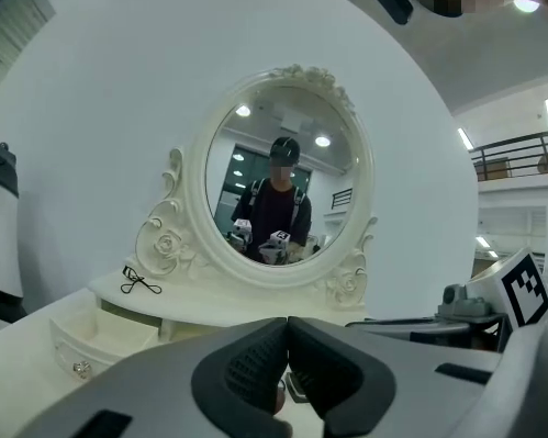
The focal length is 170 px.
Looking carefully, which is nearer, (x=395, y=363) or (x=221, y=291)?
(x=395, y=363)

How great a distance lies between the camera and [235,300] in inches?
15.17

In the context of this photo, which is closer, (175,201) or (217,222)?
(175,201)

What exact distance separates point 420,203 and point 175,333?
96.6 cm

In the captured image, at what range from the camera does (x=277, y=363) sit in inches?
3.10

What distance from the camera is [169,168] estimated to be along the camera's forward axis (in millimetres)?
375

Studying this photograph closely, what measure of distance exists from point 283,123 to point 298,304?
546mm

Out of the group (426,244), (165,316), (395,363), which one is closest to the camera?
(395,363)

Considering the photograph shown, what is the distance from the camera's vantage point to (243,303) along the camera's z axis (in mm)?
384

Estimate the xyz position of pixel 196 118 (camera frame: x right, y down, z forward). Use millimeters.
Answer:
(-207, -269, 394)

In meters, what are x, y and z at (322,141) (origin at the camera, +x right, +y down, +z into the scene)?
(0.155, -0.261, 0.516)

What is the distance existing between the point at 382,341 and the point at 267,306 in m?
0.394

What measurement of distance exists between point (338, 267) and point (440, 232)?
2.333ft

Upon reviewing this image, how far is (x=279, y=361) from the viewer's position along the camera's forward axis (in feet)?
0.267

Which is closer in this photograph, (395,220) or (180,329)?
(180,329)

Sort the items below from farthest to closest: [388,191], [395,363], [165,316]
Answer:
[388,191] → [165,316] → [395,363]

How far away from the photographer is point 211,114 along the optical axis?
0.400 m

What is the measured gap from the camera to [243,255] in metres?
0.419

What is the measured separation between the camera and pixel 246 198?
45.1 centimetres

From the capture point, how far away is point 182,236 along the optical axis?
0.372m

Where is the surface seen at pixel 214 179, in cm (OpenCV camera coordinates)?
(-15.5, -10.5, 42.7)

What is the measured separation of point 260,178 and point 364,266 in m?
0.423

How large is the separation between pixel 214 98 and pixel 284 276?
523mm
